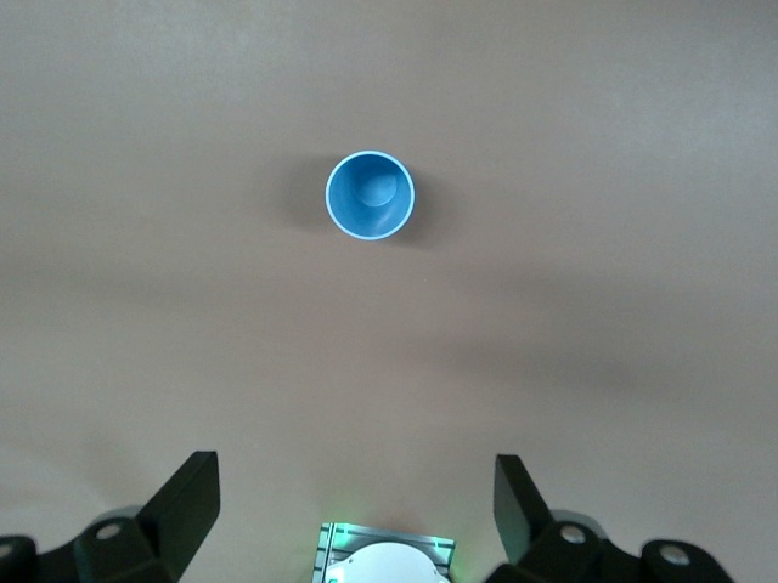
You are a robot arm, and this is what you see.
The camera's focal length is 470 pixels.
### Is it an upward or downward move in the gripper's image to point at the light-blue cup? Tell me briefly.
Up from the camera's view.

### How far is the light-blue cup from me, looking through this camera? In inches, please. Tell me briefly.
The depth is 20.3 in.

